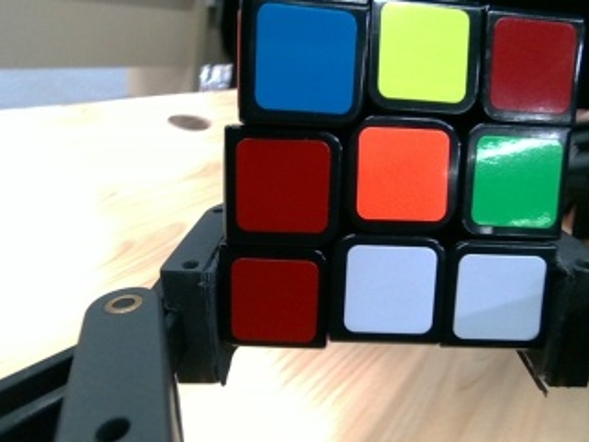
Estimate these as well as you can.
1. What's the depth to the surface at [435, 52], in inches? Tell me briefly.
From the lens, the surface at [435, 52] is about 2.7 in away.
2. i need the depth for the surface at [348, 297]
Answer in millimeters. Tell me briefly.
From the lens, the surface at [348, 297] is about 76 mm away.
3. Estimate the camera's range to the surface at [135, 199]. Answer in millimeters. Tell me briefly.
The surface at [135, 199] sits 328 mm from the camera.
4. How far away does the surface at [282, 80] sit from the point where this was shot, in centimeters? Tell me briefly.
From the lens, the surface at [282, 80] is about 6.9 cm away.
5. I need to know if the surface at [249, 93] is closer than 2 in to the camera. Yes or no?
no
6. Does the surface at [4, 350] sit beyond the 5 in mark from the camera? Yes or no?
yes
